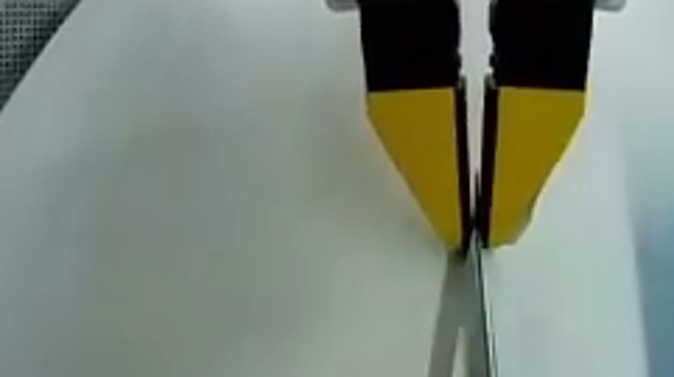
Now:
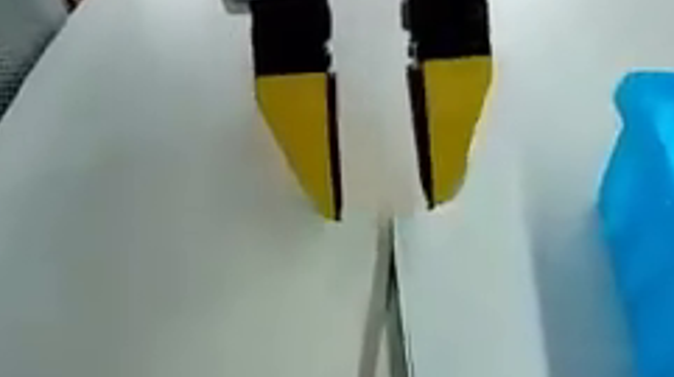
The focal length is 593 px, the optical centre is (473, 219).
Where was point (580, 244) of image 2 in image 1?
out of view
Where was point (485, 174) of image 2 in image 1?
[585, 153]
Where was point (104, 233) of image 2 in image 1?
[142, 196]
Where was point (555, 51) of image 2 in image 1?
[659, 21]
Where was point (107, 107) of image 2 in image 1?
[156, 56]
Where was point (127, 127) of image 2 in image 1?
[176, 78]
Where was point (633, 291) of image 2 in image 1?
out of view
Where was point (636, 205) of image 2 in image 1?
out of view
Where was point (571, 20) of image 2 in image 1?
out of view
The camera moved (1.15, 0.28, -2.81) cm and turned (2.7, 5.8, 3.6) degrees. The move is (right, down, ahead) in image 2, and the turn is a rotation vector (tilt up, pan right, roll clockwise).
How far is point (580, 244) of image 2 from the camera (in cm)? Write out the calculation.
In image 1: out of view, so can't triangulate
Depth ≈ 20.5 cm
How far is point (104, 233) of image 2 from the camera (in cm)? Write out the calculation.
In image 1: (142, 196)
Lens distortion: too large to triangulate
Depth ≈ 18.2 cm
